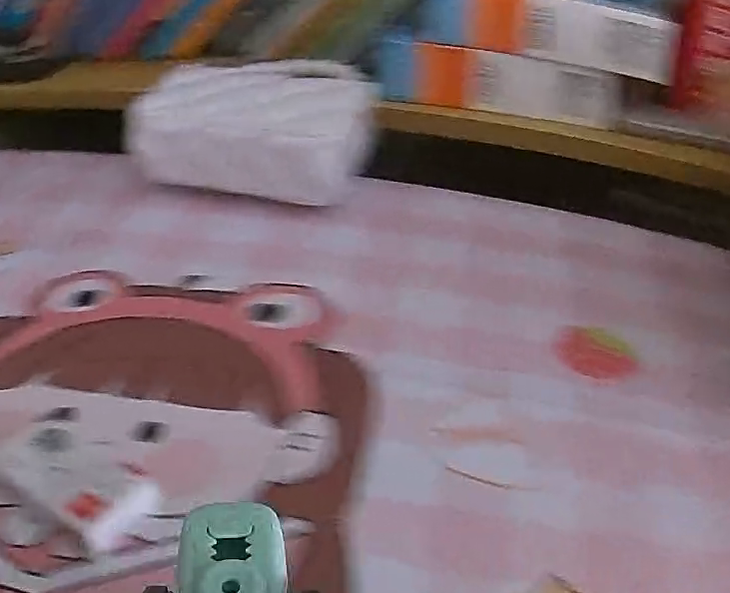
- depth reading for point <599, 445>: 266 millimeters
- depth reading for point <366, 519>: 229 millimeters
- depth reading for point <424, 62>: 439 millimeters
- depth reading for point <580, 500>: 243 millimeters
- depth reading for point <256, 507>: 138 millimeters
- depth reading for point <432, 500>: 238 millimeters
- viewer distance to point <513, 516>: 235 millimeters
